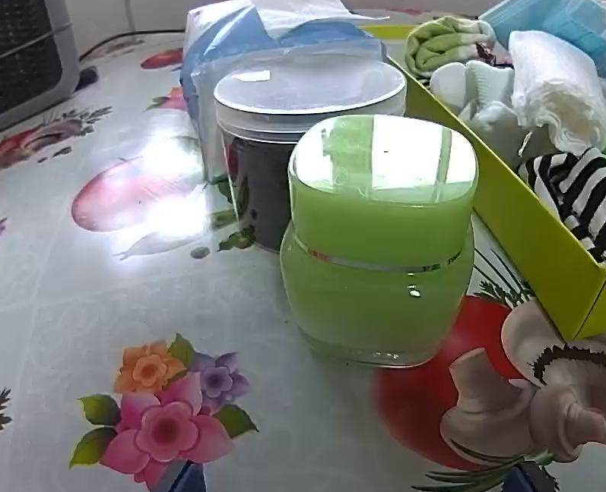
1. Between the surface at x=566, y=33 and the surface at x=478, y=287, what's closest to the camera?
(A) the surface at x=566, y=33 (B) the surface at x=478, y=287
B
2. Distance, the surface at x=580, y=40 to the surface at x=113, y=440?
(A) 0.273 m (B) 0.136 m
A
3. Which of the surface at x=580, y=40 and the surface at x=140, y=369 is the camera farther from?
(A) the surface at x=140, y=369 (B) the surface at x=580, y=40
B
4. So how far away from us is the surface at x=113, y=440 in this picture?
(A) 0.200 m (B) 0.123 m
B
5. Say the depth of the surface at x=214, y=285.
(A) 0.092 m (B) 0.169 m
B
6. Let me check the distance from the surface at x=566, y=33 to the surface at x=140, y=369.
(A) 0.168 m (B) 0.112 m (C) 0.250 m (D) 0.373 m
C
